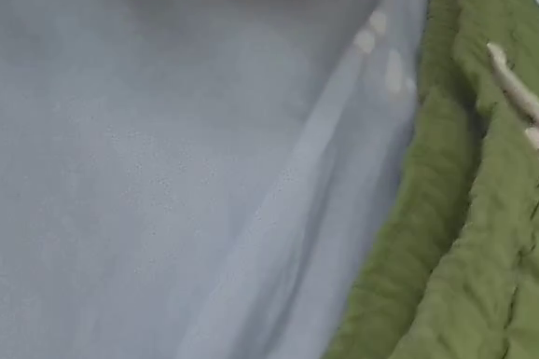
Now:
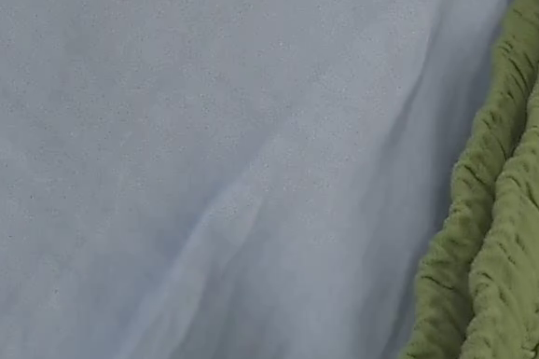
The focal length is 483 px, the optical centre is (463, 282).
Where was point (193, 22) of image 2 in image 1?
[50, 308]
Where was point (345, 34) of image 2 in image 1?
[228, 255]
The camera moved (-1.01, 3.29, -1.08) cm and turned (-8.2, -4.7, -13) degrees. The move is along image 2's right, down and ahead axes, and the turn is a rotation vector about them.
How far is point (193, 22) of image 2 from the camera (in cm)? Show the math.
In image 1: (50, 308)
Lens distortion: too large to triangulate
Depth ≈ 8.7 cm
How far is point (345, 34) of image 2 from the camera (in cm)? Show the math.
In image 1: (228, 255)
Lens distortion: too large to triangulate
Depth ≈ 11.7 cm
